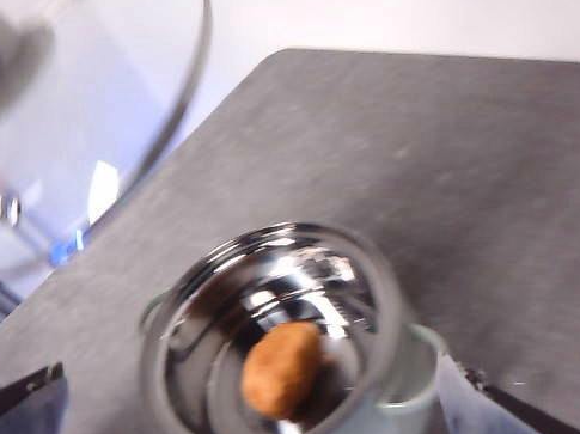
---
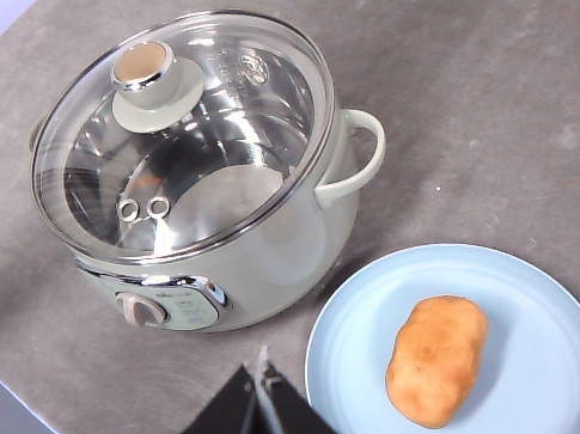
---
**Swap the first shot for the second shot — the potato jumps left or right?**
right

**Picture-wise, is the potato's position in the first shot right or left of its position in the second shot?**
left

